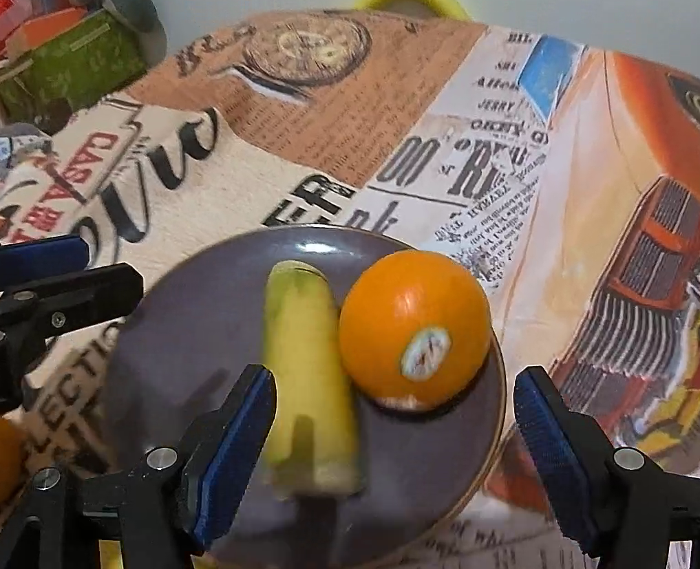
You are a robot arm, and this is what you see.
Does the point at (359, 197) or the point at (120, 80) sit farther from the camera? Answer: The point at (120, 80).
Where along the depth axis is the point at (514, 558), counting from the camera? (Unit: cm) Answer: Approximately 13.8 centimetres.
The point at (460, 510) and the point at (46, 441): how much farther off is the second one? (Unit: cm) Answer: Approximately 3.4 centimetres.
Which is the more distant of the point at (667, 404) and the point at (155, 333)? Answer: The point at (155, 333).
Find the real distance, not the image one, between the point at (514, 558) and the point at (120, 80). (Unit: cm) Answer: Approximately 166.5 centimetres.
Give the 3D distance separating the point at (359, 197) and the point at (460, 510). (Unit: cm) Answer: Approximately 21.2 centimetres.
